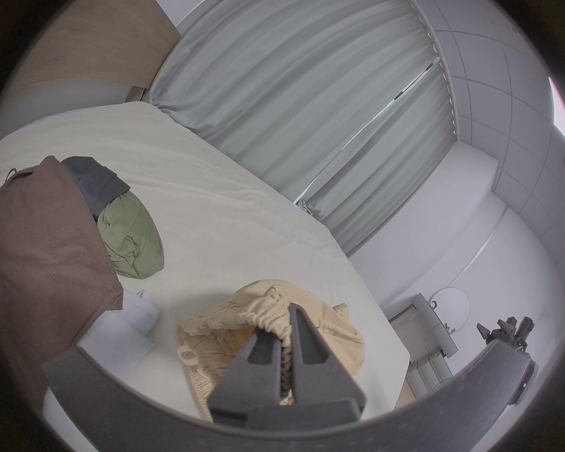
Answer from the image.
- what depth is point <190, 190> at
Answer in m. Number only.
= 0.396
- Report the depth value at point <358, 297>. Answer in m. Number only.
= 0.736
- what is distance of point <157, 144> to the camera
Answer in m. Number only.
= 0.412
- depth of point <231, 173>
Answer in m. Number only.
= 0.772
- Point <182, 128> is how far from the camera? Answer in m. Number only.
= 0.726
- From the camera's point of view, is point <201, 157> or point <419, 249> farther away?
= point <419, 249>
